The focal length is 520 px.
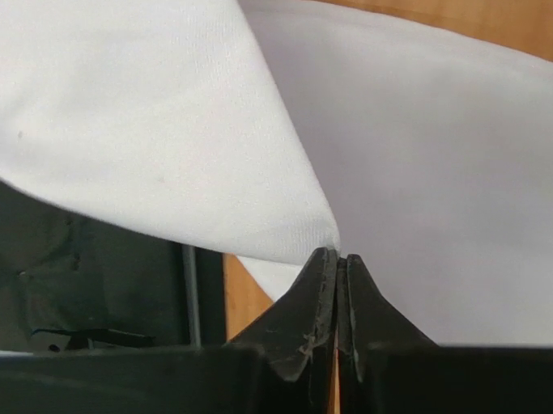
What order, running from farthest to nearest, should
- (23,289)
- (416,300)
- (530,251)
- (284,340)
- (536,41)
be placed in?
(23,289) > (416,300) > (530,251) > (536,41) > (284,340)

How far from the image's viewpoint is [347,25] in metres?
0.185

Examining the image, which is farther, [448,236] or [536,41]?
[448,236]

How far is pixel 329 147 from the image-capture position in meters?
0.206

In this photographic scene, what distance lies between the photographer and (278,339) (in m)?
0.086

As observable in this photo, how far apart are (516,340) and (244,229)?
12.9 centimetres

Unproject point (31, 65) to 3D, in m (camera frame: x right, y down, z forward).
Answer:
(-0.090, -0.052, 0.205)

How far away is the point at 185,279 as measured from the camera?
0.256 m

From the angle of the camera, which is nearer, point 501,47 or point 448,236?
point 501,47

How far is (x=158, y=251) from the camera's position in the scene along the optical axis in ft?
0.816

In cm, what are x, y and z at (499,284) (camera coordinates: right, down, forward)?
(9.2, 3.2, 20.6)

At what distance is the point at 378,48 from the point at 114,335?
19.3 cm

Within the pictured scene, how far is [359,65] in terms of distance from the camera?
190 mm

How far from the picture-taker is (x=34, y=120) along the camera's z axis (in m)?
0.210

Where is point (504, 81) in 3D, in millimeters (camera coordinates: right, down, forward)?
(81, -45, 176)

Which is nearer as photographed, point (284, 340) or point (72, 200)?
point (284, 340)

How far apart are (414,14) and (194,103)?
0.083 m

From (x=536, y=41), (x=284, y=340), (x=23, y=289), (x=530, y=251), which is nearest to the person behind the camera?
(x=284, y=340)

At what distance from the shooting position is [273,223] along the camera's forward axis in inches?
7.01

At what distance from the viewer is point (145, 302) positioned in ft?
0.862

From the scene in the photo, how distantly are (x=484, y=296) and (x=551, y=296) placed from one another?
27 mm

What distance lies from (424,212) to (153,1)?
0.413 ft

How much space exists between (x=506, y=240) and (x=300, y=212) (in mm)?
87
